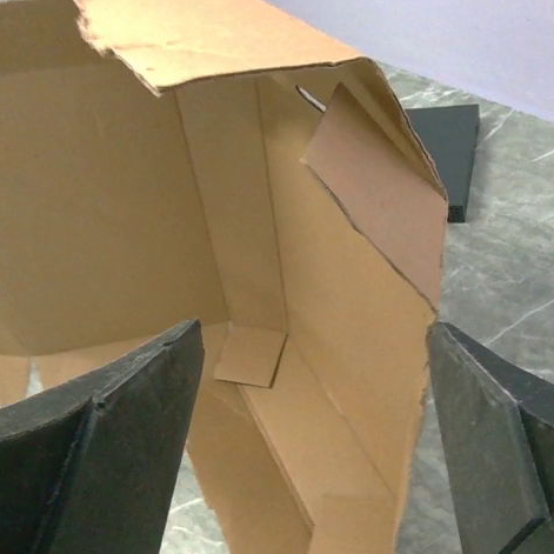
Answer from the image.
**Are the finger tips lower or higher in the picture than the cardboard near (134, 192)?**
In the picture, the finger tips appear lower than the cardboard near (134, 192).

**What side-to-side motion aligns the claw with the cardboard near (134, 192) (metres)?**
Estimate: 0.140 metres left.

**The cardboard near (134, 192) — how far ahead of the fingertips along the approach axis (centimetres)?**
Something like 19.5 centimetres.

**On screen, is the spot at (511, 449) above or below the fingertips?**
The spot at (511, 449) appears below the fingertips in the image.

